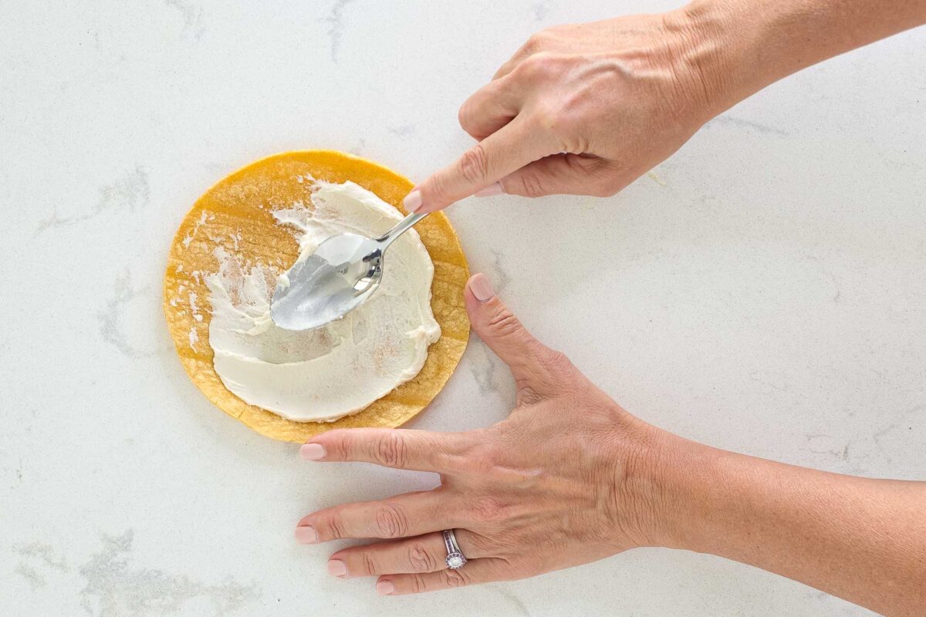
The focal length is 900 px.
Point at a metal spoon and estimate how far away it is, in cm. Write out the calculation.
Location: (333, 278)
Edges: (274, 321), (426, 214)
Apparent span = sqrt((426 - 274)^2 + (321 - 214)^2) = 186 px
Actual span ≈ 8.8 cm
Distance = focal length * actual span / apparent span = 900 * 8.8 / 186 = 42.6 cm
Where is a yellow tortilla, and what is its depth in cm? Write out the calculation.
Location: (281, 250)
Edges: (177, 230), (464, 347)
Apparent span = sqrt((464 - 177)^2 + (347 - 230)^2) = 310 px
Actual span ≈ 15.0 cm
Distance = focal length * actual span / apparent span = 900 * 15.0 / 310 = 43.5 cm
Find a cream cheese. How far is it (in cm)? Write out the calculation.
Location: (332, 347)
Edges: (233, 393), (418, 237)
Apparent span = sqrt((418 - 233)^2 + (393 - 237)^2) = 242 px
Actual span ≈ 11.7 cm
Distance = focal length * actual span / apparent span = 900 * 11.7 / 242 = 43.5 cm
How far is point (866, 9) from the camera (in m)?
0.382
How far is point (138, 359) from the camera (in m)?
0.448
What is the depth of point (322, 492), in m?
0.449
